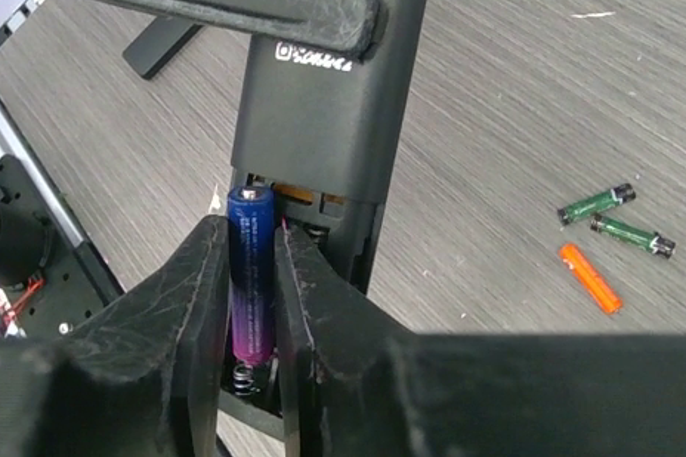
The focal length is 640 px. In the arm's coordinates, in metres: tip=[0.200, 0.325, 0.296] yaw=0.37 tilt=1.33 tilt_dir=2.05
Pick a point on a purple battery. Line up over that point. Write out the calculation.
Purple battery: at (252, 198)
Going straight down, the gripper lands at: (448, 364)
Error right in the picture: about 0.007 m (as if seen from straight overhead; perspective puts the point's pixel left of the landing spot)
Error up in the picture: about 0.002 m
Picture right, in the arm's axes = (cos(yaw), sin(yaw)) = (cos(0.37), sin(0.37)) = (0.932, 0.362)
Picture up, in the arm's axes = (-sin(yaw), cos(yaw)) = (-0.362, 0.932)
Move = error right * picture right + error up * picture up = 0.007 * (0.932, 0.362) + 0.002 * (-0.362, 0.932) = (0.006, 0.004) m
New position = tip + move = (0.200, 0.325) + (0.006, 0.004) = (0.206, 0.329) m
Distance to move = sqrt(0.006^2 + 0.004^2) = 0.007 m
Already lined up (within 0.02 m)? 0.007 < 0.02, so yes
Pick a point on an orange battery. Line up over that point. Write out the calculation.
Orange battery: at (592, 280)
Going straight down, the gripper lands at: (448, 364)
Error right in the picture: about 0.086 m
Error up in the picture: about 0.040 m
Picture right, in the arm's axes = (cos(yaw), sin(yaw)) = (cos(0.37), sin(0.37)) = (0.932, 0.362)
Picture up, in the arm's axes = (-sin(yaw), cos(yaw)) = (-0.362, 0.932)
Move = error right * picture right + error up * picture up = 0.086 * (0.932, 0.362) + 0.040 * (-0.362, 0.932) = (0.066, 0.068) m
New position = tip + move = (0.200, 0.325) + (0.066, 0.068) = (0.266, 0.393) m
Distance to move = sqrt(0.066^2 + 0.068^2) = 0.095 m
Already lined up (within 0.02 m)? 0.095 >= 0.02, so no
